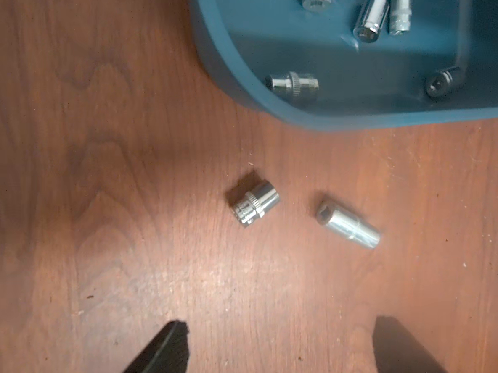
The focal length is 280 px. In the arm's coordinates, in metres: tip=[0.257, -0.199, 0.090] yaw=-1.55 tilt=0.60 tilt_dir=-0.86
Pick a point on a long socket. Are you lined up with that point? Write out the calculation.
Long socket: pixel (349, 224)
Spot straight below the gripper: (221, 244)
Offset right in the picture ≈ 0.081 m
Offset up in the picture ≈ 0.004 m
Picture right, in the arm's axes = (cos(yaw), sin(yaw)) = (cos(-1.55), sin(-1.55)) = (0.021, -1.000)
Picture up, in the arm's axes = (-sin(yaw), cos(yaw)) = (1.000, 0.021)
Move = offset right * picture right + offset up * picture up = 0.081 * (0.021, -1.000) + 0.004 * (1.000, 0.021) = (0.006, -0.081) m
Goal = tip + move = (0.257, -0.199) + (0.006, -0.081) = (0.263, -0.280) m
Distance to move = sqrt(0.006^2 + (-0.081)^2) = 0.081 m
Lined up (within 0.02 m)? 0.081 >= 0.02, so no
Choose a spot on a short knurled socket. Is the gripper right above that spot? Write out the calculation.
Short knurled socket: pixel (252, 201)
Spot straight below the gripper: (221, 244)
Offset right in the picture ≈ 0.014 m
Offset up in the picture ≈ 0.026 m
Picture right, in the arm's axes = (cos(yaw), sin(yaw)) = (cos(-1.55), sin(-1.55)) = (0.021, -1.000)
Picture up, in the arm's axes = (-sin(yaw), cos(yaw)) = (1.000, 0.021)
Move = offset right * picture right + offset up * picture up = 0.014 * (0.021, -1.000) + 0.026 * (1.000, 0.021) = (0.026, -0.013) m
Goal = tip + move = (0.257, -0.199) + (0.026, -0.013) = (0.283, -0.212) m
Distance to move = sqrt(0.026^2 + (-0.013)^2) = 0.029 m
Lined up (within 0.02 m)? 0.029 >= 0.02, so no
